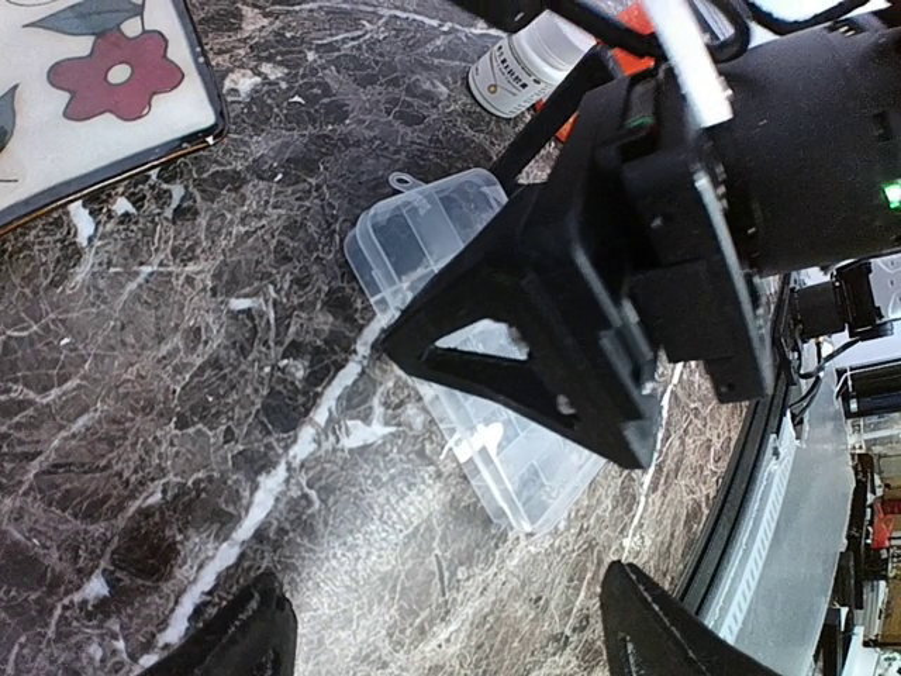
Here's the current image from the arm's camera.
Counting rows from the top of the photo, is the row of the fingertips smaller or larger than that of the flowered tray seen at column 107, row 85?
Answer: Larger
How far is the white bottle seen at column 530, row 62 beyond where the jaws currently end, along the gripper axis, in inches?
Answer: 6.1
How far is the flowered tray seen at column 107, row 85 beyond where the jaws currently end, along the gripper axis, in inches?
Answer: 2.6
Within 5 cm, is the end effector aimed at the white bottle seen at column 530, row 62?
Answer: No
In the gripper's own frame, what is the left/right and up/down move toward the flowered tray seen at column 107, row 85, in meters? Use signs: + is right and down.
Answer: -0.103, -0.113
